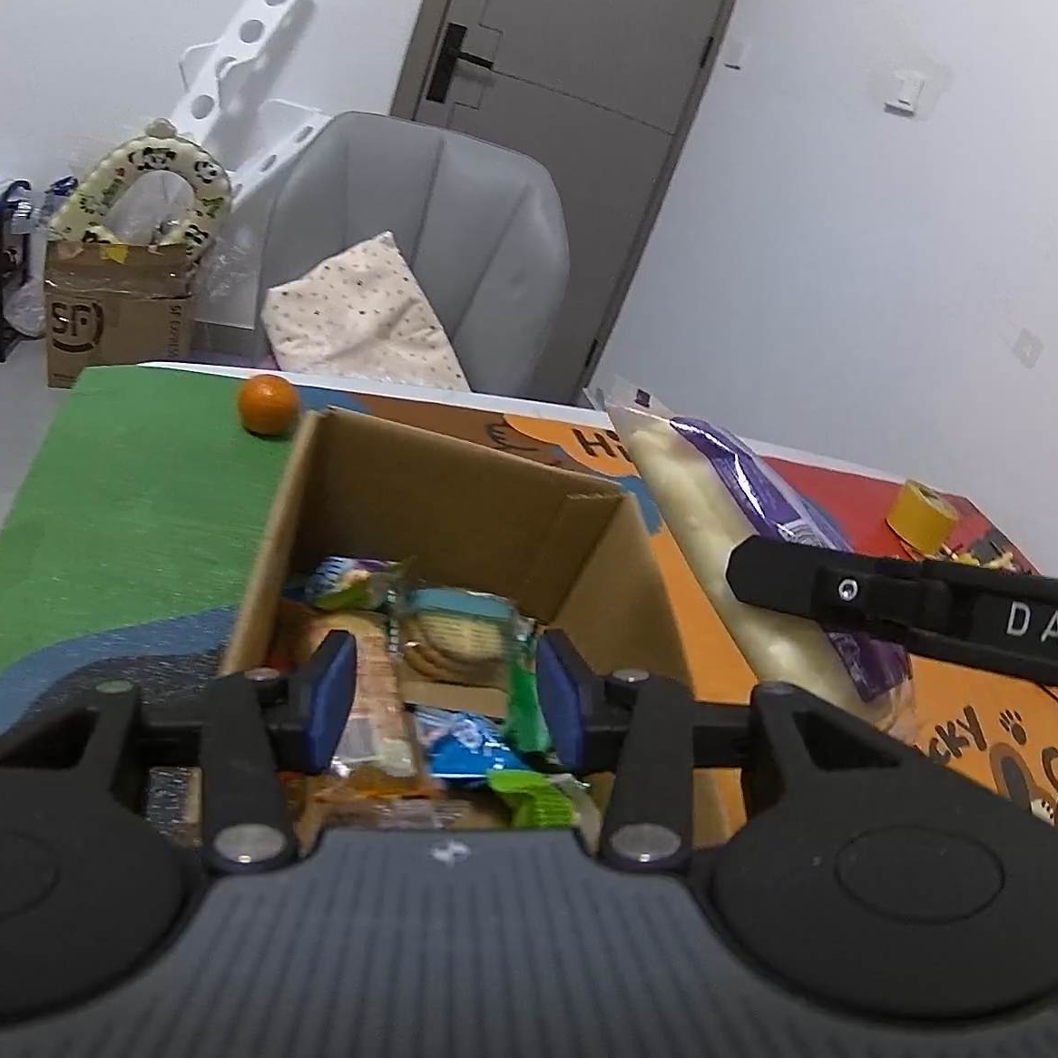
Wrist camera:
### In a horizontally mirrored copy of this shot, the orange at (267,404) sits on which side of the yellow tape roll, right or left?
right

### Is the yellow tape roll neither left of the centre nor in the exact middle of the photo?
yes

